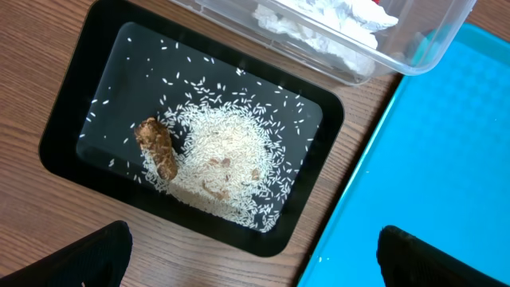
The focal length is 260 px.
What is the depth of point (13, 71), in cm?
28.5
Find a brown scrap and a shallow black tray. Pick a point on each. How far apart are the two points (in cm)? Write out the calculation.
Brown scrap: pixel (151, 131), depth ≈ 27.0 cm
Shallow black tray: pixel (112, 13), depth ≈ 26.0 cm
Gap in the image plane ≈ 12.5 cm
Depth gap = 27.0 - 26.0 = 1.0 cm
Straight-line distance = √(gap in the image plane² + depth gap²) = √(12.5² + 1.0²) = 12.5 cm
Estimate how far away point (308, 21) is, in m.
0.192
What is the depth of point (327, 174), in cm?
30.6
